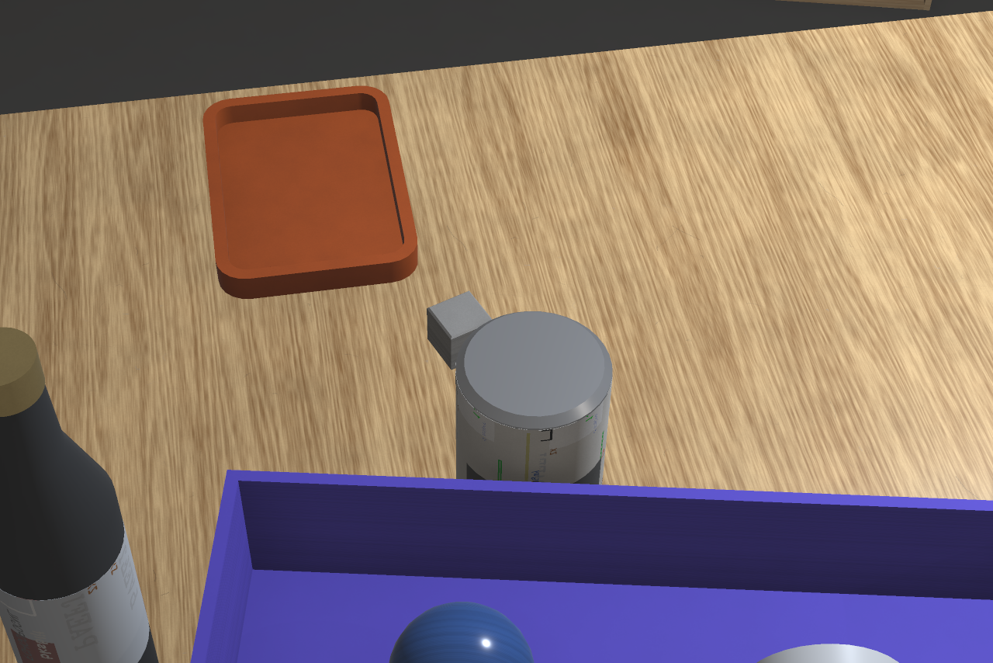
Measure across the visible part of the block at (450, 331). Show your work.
True span ≈ 3.6 cm
Opposite edges: (432, 345), (482, 307)
Span in pixels = √((482 − 432)² + (345 − 307)²) = 63 px
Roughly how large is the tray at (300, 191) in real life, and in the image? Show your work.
True span ≈ 11.7 cm
Opposite edges: (210, 202), (405, 180)
Span in pixels = √((405 − 210)² + (202 − 180)²) = 196 px
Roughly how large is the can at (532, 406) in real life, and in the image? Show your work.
True span ≈ 8.2 cm
Opposite edges: (529, 481), (536, 311)
Span in pixels = √((536 − 529)² + (481 − 311)²) = 170 px
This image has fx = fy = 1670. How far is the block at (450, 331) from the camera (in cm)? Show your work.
Distance = focal length × true span ÷ span in pixels = 1670 × 3.6 ÷ 63 = 95.4 cm
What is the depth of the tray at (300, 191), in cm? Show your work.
Distance = focal length × true span ÷ span in pixels = 1670 × 11.7 ÷ 196 = 99.7 cm
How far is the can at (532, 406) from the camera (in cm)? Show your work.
Distance = focal length × true span ÷ span in pixels = 1670 × 8.2 ÷ 170 = 80.6 cm
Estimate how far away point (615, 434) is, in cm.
89.6
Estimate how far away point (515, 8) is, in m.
2.468
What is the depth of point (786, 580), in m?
0.817
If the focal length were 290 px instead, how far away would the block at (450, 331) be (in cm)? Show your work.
Distance = focal length × true span ÷ span in pixels = 290 × 3.6 ÷ 63 = 16.6 cm
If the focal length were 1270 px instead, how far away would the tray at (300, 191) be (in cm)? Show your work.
Distance = focal length × true span ÷ span in pixels = 1270 × 11.7 ÷ 196 = 75.8 cm
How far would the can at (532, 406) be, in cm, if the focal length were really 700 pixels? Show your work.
Distance = focal length × true span ÷ span in pixels = 700 × 8.2 ÷ 170 = 33.8 cm
